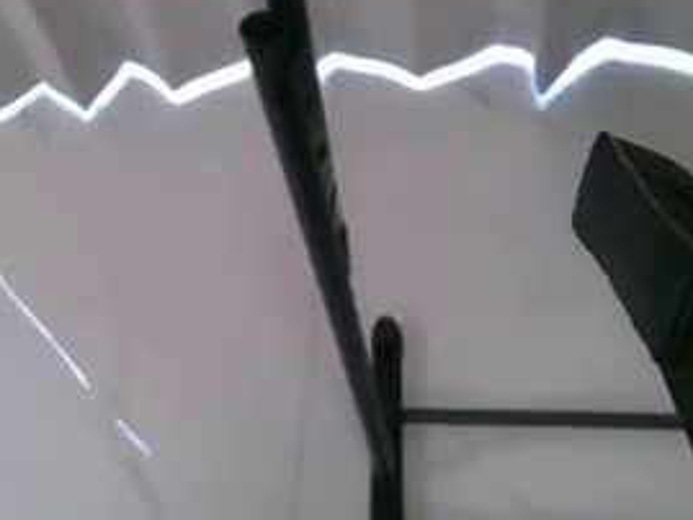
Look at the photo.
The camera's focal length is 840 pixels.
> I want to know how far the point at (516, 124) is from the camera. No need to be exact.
1.3 m
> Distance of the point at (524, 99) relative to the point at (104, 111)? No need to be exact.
0.7 m
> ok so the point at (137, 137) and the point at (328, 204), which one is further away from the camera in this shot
the point at (137, 137)
